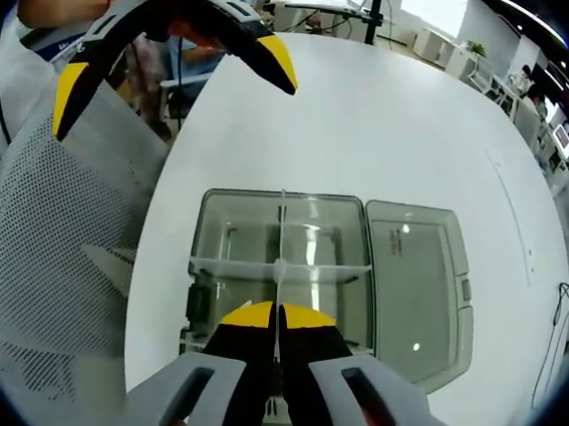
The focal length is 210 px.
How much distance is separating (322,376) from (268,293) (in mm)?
112

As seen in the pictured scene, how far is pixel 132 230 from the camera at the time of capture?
18.5 centimetres

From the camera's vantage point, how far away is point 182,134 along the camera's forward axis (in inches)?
9.28

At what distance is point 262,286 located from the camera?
0.159 meters

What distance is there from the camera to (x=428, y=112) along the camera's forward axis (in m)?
0.303

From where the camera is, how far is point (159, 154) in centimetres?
21.6

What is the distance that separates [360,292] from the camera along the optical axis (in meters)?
0.134

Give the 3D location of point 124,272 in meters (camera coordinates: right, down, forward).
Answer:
(-0.159, 0.061, 0.162)

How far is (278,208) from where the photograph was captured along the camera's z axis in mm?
162

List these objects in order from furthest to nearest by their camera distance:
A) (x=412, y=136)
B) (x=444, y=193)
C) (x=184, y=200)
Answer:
(x=412, y=136) → (x=444, y=193) → (x=184, y=200)

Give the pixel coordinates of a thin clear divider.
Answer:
(280, 265)

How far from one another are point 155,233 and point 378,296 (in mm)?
199

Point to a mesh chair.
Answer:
(46,265)

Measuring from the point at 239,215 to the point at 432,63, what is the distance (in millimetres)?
4988

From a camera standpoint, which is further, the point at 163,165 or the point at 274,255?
the point at 163,165

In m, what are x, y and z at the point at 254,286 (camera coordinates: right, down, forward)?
(-0.023, 0.058, 0.159)

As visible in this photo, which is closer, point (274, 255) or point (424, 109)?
point (274, 255)

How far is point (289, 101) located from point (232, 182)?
158mm

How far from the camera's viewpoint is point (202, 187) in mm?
200
